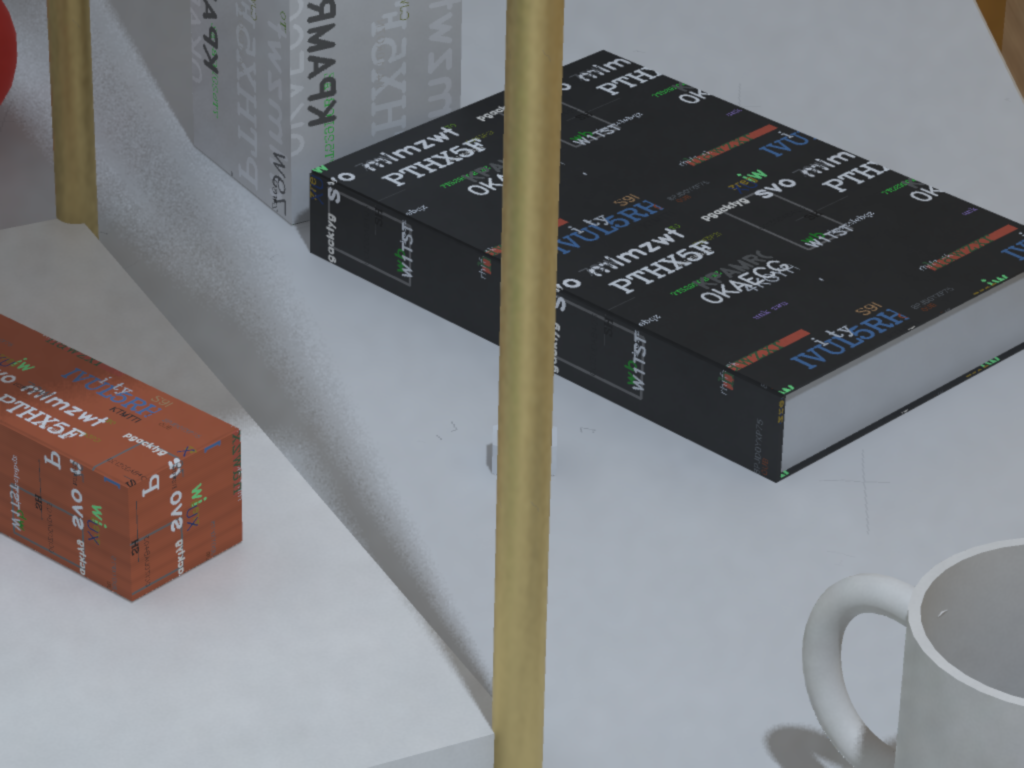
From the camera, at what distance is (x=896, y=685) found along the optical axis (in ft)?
3.374

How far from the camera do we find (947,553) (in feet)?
3.571

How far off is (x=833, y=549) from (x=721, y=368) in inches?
2.72

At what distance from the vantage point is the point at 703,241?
119.1 cm

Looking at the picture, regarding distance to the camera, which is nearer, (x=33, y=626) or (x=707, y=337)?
(x=33, y=626)

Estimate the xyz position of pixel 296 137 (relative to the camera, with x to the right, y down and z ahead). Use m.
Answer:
(-0.072, -0.082, 1.246)

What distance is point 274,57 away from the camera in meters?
1.241

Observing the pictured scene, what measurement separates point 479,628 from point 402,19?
27.7 centimetres

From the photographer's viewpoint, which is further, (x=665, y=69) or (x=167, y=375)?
(x=665, y=69)

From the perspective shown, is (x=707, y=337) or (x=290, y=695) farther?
(x=707, y=337)

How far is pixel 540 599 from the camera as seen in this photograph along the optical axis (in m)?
0.957

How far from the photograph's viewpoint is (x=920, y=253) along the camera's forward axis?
1187 millimetres

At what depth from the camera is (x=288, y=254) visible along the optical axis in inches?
48.97

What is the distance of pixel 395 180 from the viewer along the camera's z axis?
1.225m

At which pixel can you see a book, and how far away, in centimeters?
(696, 262), 117.9 centimeters

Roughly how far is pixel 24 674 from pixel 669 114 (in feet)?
1.216

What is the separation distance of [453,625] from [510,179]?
19.2 cm

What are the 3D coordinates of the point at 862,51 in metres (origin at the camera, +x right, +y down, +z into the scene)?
(0.130, -0.124, 1.395)
